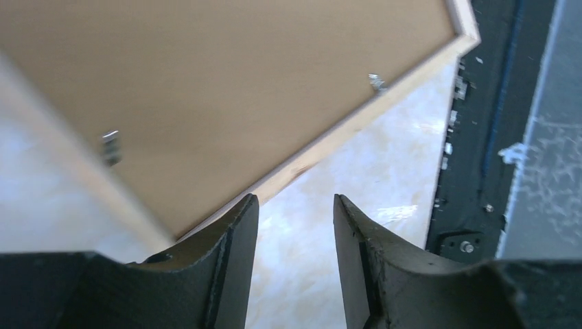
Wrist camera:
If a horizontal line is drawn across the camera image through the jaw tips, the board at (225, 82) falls above it.
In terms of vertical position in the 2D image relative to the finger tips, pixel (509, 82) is further up.
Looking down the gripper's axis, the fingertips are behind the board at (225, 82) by 10.5 centimetres.
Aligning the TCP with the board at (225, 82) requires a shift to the left.
